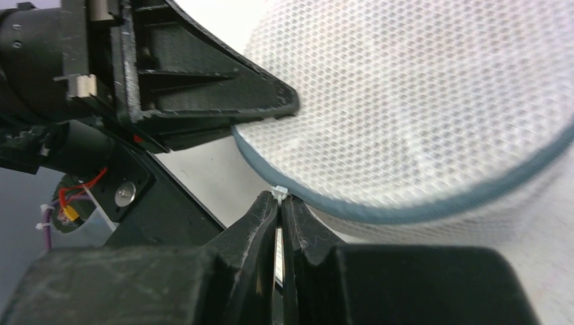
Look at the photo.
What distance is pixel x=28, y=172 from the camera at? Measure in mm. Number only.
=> 292
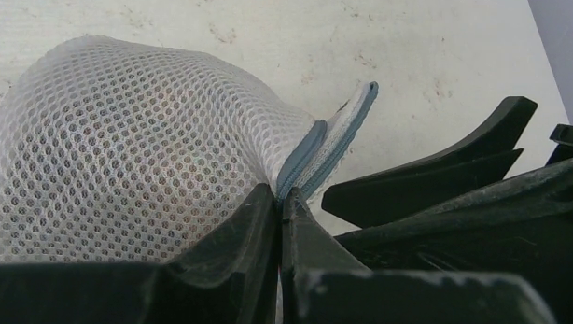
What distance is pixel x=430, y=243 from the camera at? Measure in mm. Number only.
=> 128
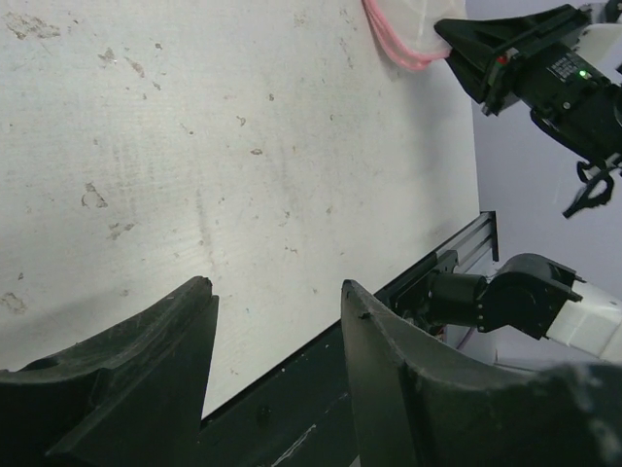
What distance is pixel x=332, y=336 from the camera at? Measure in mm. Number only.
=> 374
